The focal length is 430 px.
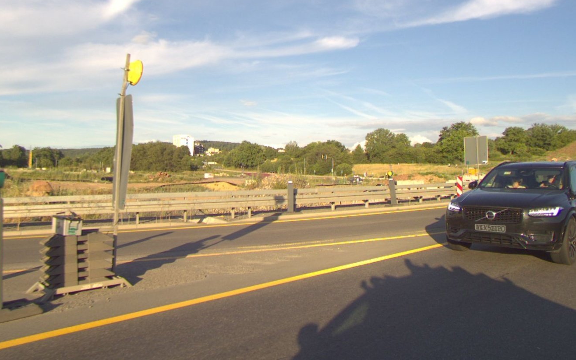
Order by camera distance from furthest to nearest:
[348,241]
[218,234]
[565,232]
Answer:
[218,234] > [348,241] > [565,232]

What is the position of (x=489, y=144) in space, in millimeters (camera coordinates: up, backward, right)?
(1974, -26328, 11241)

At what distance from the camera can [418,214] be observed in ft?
52.2

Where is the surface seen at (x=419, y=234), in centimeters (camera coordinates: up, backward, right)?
(-125, -1090, 307)

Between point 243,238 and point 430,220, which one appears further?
point 430,220

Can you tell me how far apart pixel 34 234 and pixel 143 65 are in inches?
279

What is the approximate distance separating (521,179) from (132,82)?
8.40 meters

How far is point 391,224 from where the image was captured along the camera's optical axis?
42.7ft

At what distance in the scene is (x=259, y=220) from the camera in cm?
1380

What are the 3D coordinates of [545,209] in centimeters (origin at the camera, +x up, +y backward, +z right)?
(-45, -775, 416)

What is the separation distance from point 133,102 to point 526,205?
6492 millimetres

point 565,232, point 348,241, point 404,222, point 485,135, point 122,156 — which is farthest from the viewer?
point 485,135

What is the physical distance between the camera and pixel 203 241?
9650 mm

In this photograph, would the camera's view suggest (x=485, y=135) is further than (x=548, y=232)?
Yes

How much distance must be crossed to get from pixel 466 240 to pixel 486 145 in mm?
19412

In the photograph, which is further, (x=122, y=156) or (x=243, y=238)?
(x=243, y=238)

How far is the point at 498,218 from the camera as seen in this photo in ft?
26.5

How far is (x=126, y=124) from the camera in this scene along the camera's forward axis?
576 centimetres

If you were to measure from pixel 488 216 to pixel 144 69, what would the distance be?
6.26 m

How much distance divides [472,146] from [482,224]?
65.6 ft

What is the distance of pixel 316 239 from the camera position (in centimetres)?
1009

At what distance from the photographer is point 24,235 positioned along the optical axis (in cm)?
1034

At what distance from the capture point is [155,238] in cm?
996
